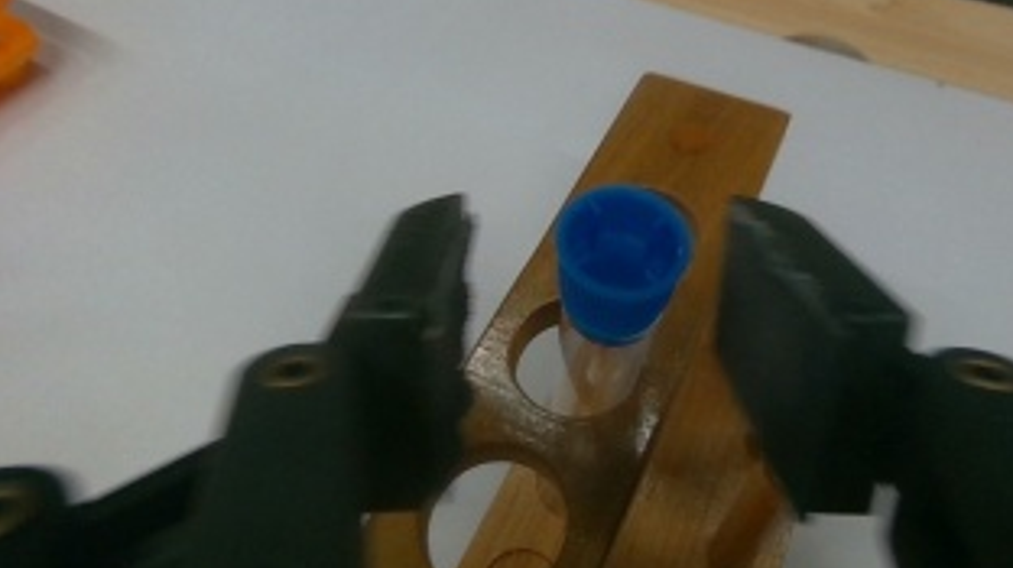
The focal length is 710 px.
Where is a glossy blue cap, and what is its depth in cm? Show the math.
Position in the image: (625, 241)
Opposite edges: (623, 186), (623, 342)
Span in the image = 342 - 186 = 156 px
True span ≈ 2.0 cm
Depth = focal length × true span / span in the image = 710 × 2.0 / 156 = 9.1 cm
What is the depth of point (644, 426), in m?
0.113
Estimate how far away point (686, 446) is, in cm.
18.1
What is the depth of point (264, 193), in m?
0.265
